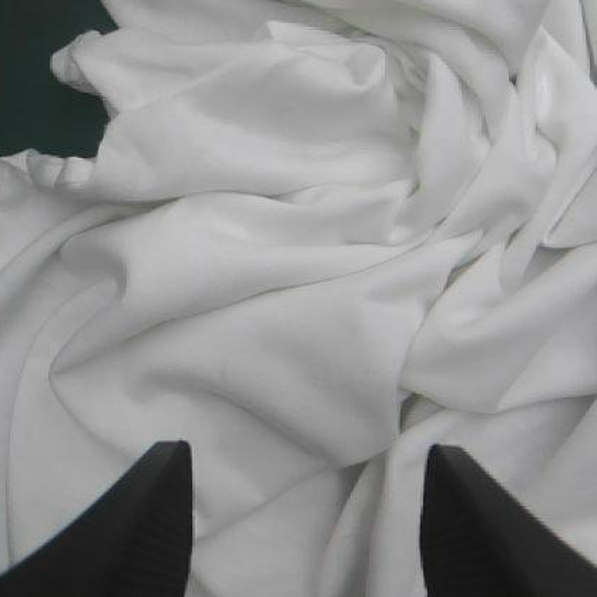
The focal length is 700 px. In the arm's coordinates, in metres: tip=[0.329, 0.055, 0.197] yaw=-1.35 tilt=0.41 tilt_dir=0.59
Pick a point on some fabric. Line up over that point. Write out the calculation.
Fabric: pixel (362, 234)
Going straight down, the gripper lands at: (355, 412)
Gap right in the image ~ 0.002 m
Gap up in the image ~ 0.059 m
Image right, in the arm's axes = (cos(yaw), sin(yaw)) = (cos(-1.35), sin(-1.35)) = (0.219, -0.976)
Image up, in the arm's axes = (-sin(yaw), cos(yaw)) = (0.976, 0.219)
Move = gap right * image right + gap up * image up = 0.002 * (0.219, -0.976) + 0.059 * (0.976, 0.219) = (0.058, 0.011) m
Goal = tip + move = (0.329, 0.055) + (0.058, 0.011) = (0.387, 0.066) m
Distance to move = sqrt(0.058**2 + 0.011**2) = 0.059 m
Lined up to begin with (within 0.02 m)? 0.059 >= 0.02, so no
